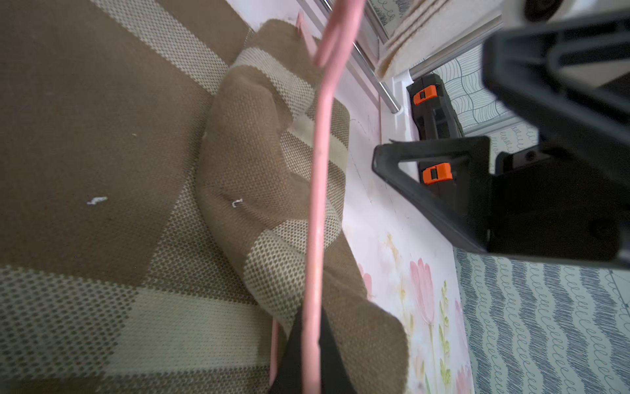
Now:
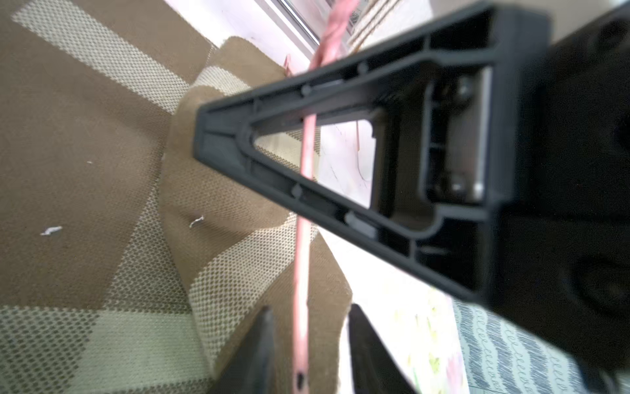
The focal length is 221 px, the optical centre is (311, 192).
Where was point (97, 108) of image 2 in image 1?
[143, 80]
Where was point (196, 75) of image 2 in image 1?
[235, 55]
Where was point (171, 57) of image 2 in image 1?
[212, 36]
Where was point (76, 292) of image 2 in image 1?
[118, 266]
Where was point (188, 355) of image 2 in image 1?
[220, 342]
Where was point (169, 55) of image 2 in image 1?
[211, 35]
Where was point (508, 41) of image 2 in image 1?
moved
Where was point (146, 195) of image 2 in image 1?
[186, 174]
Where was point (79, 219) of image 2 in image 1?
[123, 191]
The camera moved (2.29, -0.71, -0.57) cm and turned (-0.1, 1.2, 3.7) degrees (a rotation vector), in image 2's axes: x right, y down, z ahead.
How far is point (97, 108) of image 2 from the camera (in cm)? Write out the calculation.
Match in image 1: (143, 80)
Lens distortion: small, but non-square pixels can throw off triangulation
Depth by eye ≈ 12.5 cm
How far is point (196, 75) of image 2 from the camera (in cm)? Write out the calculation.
Match in image 1: (235, 55)
Lens distortion: small, but non-square pixels can throw off triangulation
Depth by eye ≈ 18.0 cm
